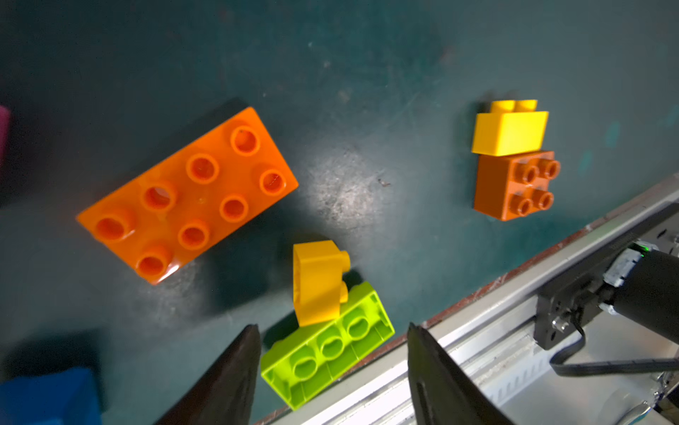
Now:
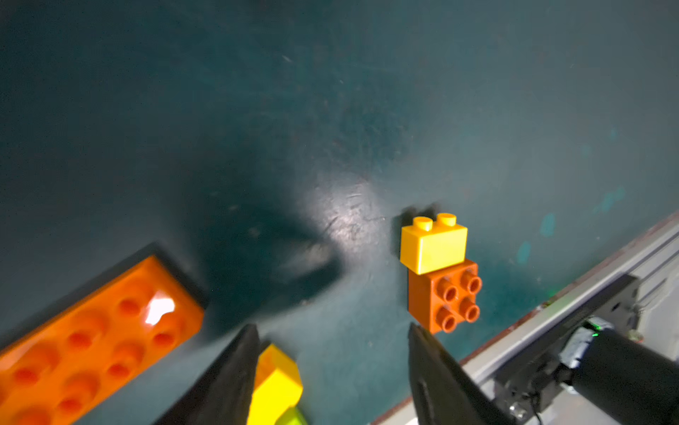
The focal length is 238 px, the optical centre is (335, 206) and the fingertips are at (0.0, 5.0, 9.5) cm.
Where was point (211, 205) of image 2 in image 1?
[306, 57]
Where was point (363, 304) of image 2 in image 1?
[432, 194]
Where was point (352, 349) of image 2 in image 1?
[420, 241]
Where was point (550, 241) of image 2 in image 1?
[609, 157]
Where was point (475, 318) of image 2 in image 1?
[548, 206]
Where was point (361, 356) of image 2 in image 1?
[427, 249]
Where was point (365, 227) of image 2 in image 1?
[439, 113]
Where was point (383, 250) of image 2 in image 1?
[454, 140]
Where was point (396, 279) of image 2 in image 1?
[465, 172]
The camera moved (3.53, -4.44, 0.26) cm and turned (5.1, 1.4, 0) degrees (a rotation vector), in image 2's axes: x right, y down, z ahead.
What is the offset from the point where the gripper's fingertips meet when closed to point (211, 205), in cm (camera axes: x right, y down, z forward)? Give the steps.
Same point in image 1: (306, 57)
Lens distortion: small
Without the rotation = (306, 57) rotated by (-5.1, -1.4, 0) degrees = (302, 85)
Parallax in y = 85 - 205 = -120 px
Pixels from centre = 85 - 206 = -121 px
Depth = (focal length * move down - pixels from centre * move ahead) / parallax = (238 * (-4.44) - (-121) * 0.26) / (-120) = (-1056.72 - (-31.46)) / (-120) = -1025.26 / (-120) = 8.5 cm
Right of the camera = (x - centre x) * depth / focal length = (211 - 335) * 8.5 / 238 = -4.4 cm
Down from the camera = (y - centre y) * depth / focal length = (205 - 206) * 8.5 / 238 = 0.0 cm
From the fingertips = (right, down, depth) - fingertips = (-4.4, 0.0, 8.5) - (0.0, 5.0, 9.5) = (-4.4, -5.0, -1.0) cm
Between the fingers? no
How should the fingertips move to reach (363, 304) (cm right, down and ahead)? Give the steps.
Same point in image 1: (432, 194)
Lens distortion: small
Without the rotation = (432, 194) rotated by (-5.1, -1.4, 0) degrees = (425, 215)
Parallax in y = 215 - 304 = -89 px
Pixels from centre = 215 - 206 = 9 px
Depth = (focal length * move down - pixels from centre * move ahead) / parallax = (238 * (-4.44) - 9 * 0.26) / (-89) = (-1056.72 - 2.34) / (-89) = -1059.06 / (-89) = 11.9 cm
Right of the camera ≈ 1.4 cm
Down from the camera ≈ 4.6 cm
From the fingertips = (right, down, depth) - fingertips = (1.4, 4.6, 11.9) - (0.0, 5.0, 9.5) = (1.4, -0.4, 2.4) cm
Between the fingers? no
